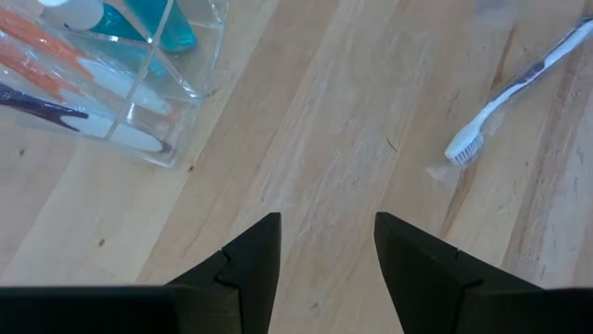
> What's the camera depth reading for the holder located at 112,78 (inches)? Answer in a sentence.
The depth of the holder located at 112,78 is 7 inches.
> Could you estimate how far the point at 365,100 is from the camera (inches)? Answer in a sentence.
Along the camera's viewing axis, the point at 365,100 is 9 inches out.
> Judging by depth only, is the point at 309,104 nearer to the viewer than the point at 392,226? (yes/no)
No.
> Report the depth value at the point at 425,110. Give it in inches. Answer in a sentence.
The point at 425,110 appears at a camera distance of 9 inches.
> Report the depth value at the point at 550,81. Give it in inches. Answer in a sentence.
Along the camera's viewing axis, the point at 550,81 is 9 inches out.
